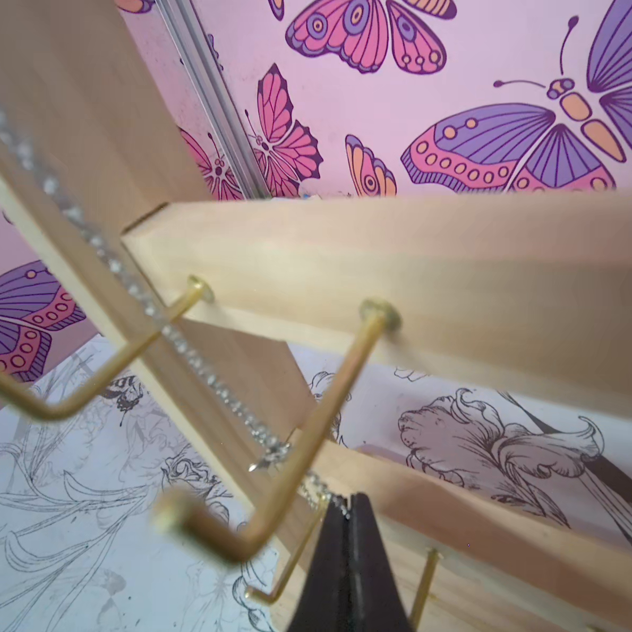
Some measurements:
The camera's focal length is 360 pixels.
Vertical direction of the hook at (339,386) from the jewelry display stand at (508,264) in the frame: down
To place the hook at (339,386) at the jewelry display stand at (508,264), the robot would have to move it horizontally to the right in the image.
